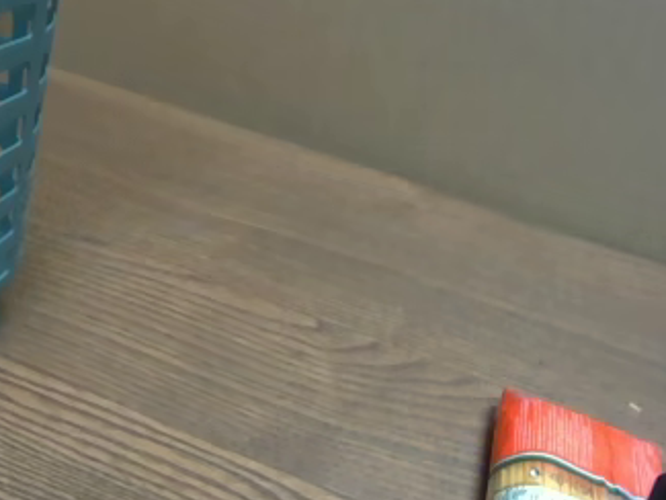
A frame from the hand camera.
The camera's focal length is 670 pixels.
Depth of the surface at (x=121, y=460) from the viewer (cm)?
approx. 28.7 cm
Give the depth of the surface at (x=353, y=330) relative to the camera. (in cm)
approx. 41.2 cm
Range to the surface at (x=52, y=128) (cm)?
approx. 54.3 cm
